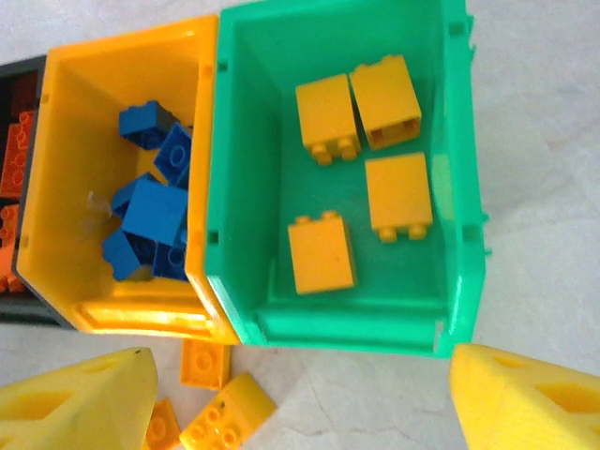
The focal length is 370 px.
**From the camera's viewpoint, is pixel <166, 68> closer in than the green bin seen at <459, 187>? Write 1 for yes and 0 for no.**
0

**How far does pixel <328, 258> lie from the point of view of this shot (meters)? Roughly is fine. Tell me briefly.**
It's roughly 0.20 m from the lens.

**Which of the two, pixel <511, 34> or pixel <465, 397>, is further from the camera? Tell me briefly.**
My answer is pixel <511, 34>.

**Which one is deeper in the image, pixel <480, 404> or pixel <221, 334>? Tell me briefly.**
Pixel <221, 334> is farther.

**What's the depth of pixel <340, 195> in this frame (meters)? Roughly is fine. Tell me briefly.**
Roughly 0.24 m from the viewpoint.

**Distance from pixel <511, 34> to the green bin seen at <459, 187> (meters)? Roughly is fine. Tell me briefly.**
The distance is about 0.15 m.

